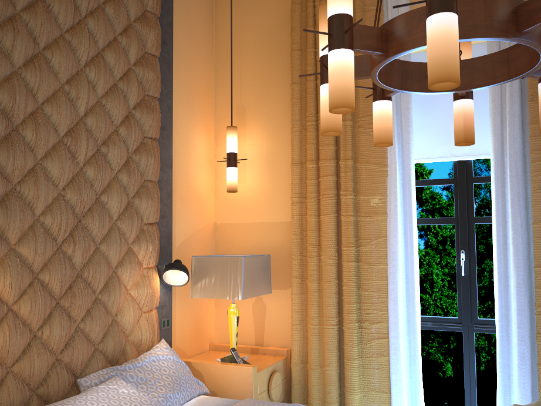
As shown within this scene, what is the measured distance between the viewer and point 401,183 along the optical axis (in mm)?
3764

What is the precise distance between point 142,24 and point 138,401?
2381 millimetres

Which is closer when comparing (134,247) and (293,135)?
(134,247)

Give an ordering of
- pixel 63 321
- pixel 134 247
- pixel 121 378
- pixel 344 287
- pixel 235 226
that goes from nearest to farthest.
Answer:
pixel 63 321
pixel 121 378
pixel 134 247
pixel 344 287
pixel 235 226

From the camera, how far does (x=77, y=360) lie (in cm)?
284

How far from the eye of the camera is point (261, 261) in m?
3.85

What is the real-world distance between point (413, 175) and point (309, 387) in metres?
1.72

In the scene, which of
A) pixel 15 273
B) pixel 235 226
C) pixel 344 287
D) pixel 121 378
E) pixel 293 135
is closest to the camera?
pixel 15 273

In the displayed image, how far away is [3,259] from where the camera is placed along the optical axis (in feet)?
8.13

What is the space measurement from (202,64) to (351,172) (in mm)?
1610

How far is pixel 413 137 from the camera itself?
4056 mm

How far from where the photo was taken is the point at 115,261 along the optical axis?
3.18m

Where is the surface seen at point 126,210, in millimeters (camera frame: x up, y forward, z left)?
(-49, 3302, 914)

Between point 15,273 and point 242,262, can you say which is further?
point 242,262

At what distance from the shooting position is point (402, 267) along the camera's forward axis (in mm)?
3702

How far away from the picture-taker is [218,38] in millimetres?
4578

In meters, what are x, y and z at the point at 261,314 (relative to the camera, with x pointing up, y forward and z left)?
(-0.91, 4.23, 0.07)

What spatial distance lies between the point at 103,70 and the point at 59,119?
49 cm

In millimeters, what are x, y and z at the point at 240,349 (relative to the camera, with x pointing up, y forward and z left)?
(-1184, 4184, 239)

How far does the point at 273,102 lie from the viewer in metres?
4.32

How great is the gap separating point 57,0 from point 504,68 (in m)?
2.29

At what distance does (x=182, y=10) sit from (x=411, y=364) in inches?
126

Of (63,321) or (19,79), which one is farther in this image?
(63,321)
